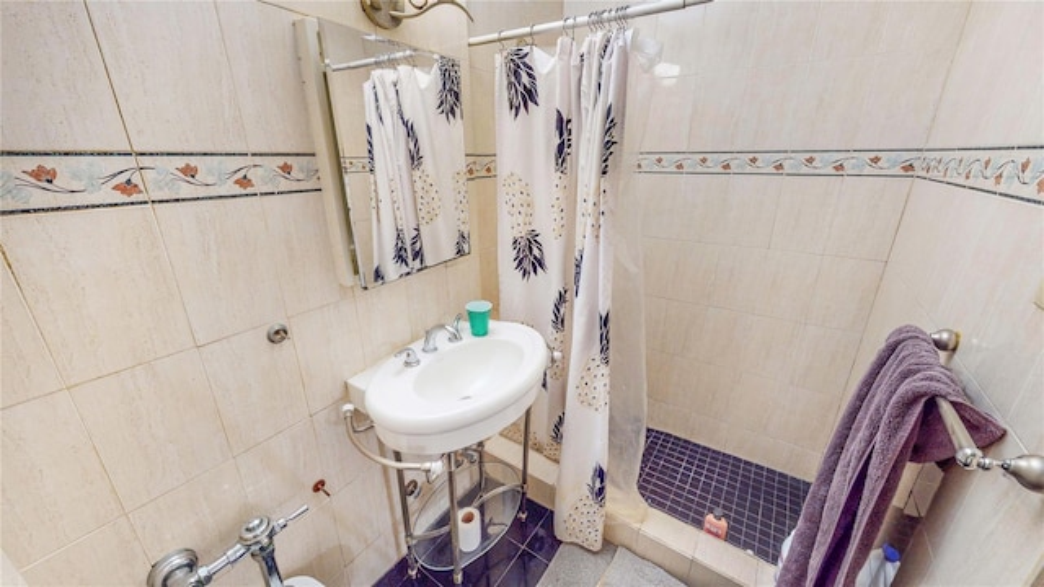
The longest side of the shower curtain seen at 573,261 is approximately 1.78 meters.
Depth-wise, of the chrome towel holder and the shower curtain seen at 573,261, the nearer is the chrome towel holder.
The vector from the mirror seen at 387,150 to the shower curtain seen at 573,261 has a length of 0.74 meters.
